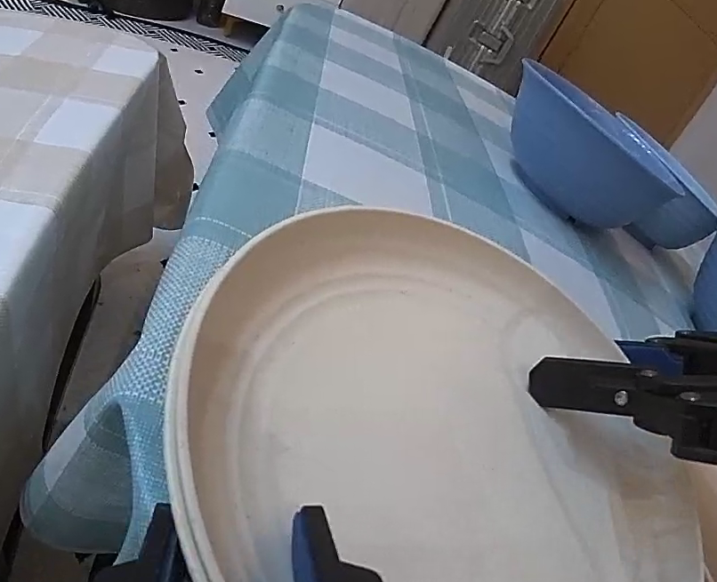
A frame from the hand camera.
the spot at pixel (548, 333) depth estimate: 252 mm
true distance the spot at pixel (316, 340) to the spot at pixel (122, 245): 639 mm
the spot at pixel (316, 340) depth: 184 mm
closest between the spot at pixel (181, 354) and the spot at pixel (132, 215): the spot at pixel (181, 354)
